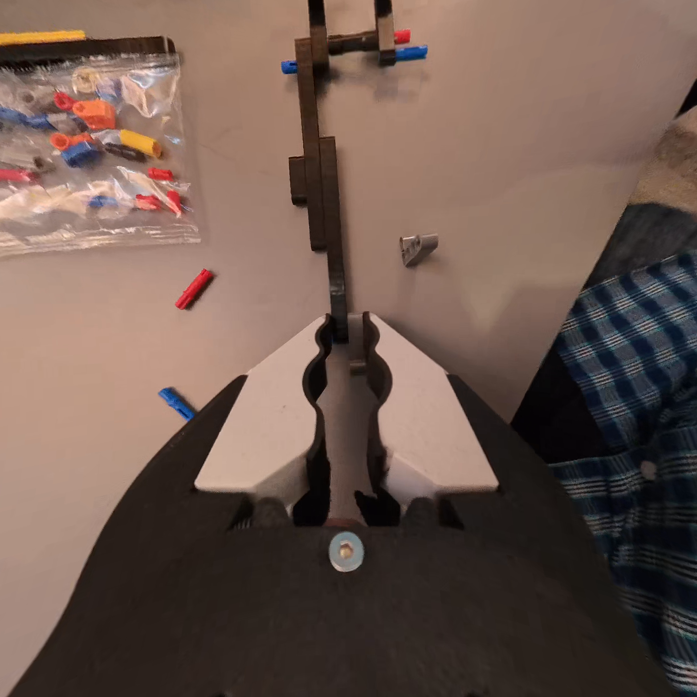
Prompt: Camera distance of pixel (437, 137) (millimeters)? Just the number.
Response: 158

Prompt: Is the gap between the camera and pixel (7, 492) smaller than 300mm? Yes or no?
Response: yes

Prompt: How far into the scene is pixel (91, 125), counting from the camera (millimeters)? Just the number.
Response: 143

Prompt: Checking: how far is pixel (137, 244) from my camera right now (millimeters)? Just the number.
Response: 147

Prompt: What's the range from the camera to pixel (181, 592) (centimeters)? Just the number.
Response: 4.5

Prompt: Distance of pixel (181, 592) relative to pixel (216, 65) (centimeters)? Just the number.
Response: 21.5

